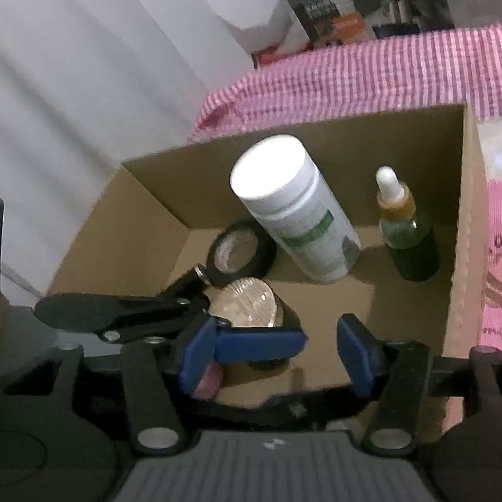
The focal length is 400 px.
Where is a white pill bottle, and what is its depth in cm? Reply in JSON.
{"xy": [276, 179], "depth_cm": 24.2}
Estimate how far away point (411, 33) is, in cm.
100.7
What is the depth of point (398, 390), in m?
0.073
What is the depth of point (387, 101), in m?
0.387
